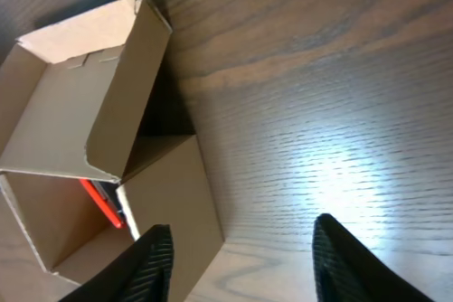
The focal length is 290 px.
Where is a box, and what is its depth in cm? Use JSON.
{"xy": [51, 131], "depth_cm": 27.1}
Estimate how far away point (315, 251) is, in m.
0.092
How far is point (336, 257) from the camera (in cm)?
7.2
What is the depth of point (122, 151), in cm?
20.5
